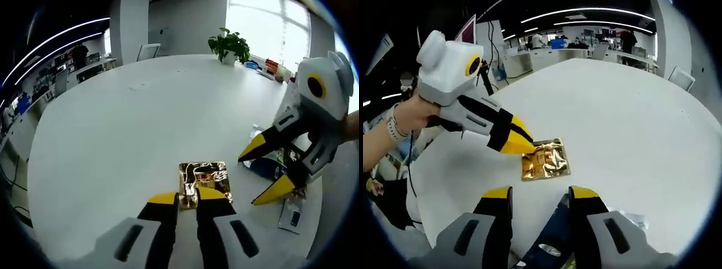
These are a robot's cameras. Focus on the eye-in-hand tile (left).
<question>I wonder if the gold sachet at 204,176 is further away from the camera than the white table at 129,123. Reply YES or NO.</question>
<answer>NO</answer>
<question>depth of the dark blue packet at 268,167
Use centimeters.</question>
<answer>14.3 centimeters from the camera.</answer>
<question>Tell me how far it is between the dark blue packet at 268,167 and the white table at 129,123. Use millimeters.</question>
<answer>About 255 millimeters.</answer>
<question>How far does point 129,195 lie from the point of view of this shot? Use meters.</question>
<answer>It's 0.117 meters away.</answer>
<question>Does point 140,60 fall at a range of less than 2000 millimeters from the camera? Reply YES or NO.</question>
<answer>YES</answer>
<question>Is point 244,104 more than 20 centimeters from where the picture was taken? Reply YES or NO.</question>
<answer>YES</answer>
